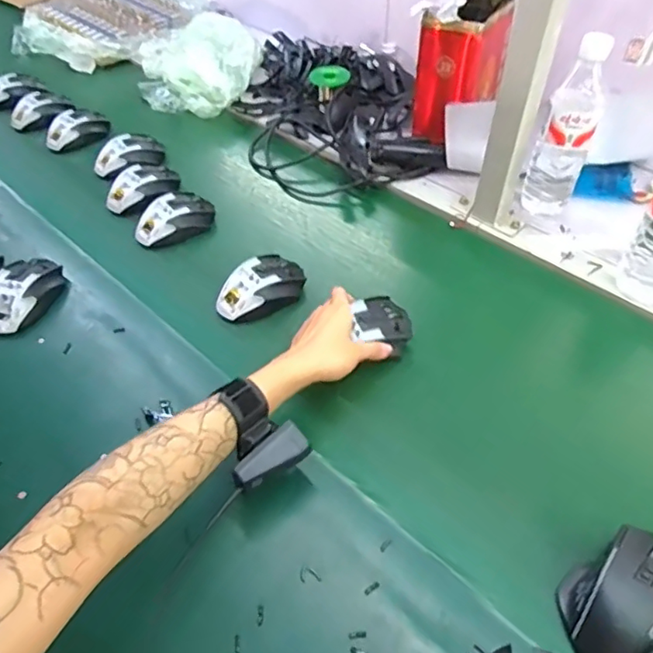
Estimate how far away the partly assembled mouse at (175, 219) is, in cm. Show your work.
Endpoints: (134, 233), (214, 207)
Physical size ≈ 12.0 cm
Size in pixels = sqrt((214 - 134)^2 + (233 - 207)^2) = 84 px
Focal length ≈ 560 px
Distance = focal length * physical size / size in pixels = 560 * 12.0 / 84 = 80.0 cm
